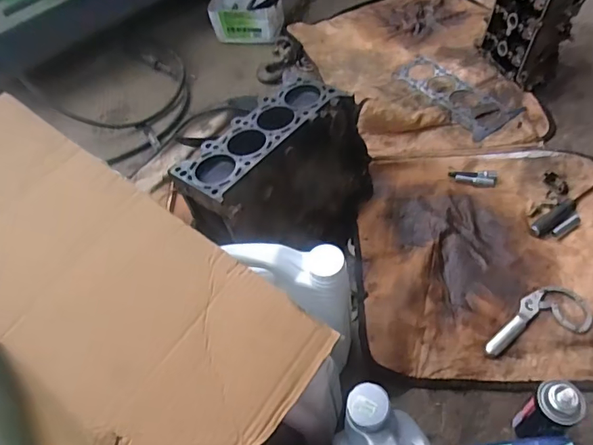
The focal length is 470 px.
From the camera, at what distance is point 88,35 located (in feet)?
4.13

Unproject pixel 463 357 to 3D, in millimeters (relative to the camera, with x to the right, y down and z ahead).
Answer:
(277, 224, 770)

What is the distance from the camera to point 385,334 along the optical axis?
0.78 metres

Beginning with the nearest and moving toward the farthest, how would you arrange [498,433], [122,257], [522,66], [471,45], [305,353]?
[305,353]
[122,257]
[498,433]
[522,66]
[471,45]

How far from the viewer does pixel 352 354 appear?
31.57 inches

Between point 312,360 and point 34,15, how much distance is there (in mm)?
1131

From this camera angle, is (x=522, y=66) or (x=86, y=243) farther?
(x=522, y=66)

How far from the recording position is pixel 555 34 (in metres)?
1.09

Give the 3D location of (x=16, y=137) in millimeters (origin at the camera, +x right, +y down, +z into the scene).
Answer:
(-411, -125, 707)

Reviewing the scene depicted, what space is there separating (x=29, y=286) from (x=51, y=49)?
2.776 ft

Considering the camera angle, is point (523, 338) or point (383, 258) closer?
point (523, 338)

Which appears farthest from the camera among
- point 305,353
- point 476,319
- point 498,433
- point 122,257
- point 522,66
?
point 522,66

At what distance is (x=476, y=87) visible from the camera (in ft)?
3.83

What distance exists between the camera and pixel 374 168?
3.346 ft

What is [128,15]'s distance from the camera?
1.31 meters

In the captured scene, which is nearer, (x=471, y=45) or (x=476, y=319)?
(x=476, y=319)

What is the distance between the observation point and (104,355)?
551 millimetres

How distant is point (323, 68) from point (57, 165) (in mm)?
785

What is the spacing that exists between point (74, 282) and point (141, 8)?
1.01 m

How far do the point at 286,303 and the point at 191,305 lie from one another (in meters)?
0.11

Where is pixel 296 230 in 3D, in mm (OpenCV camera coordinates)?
(2, 15, 879)

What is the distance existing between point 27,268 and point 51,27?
0.84 metres

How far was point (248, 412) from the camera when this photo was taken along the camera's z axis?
50.5cm
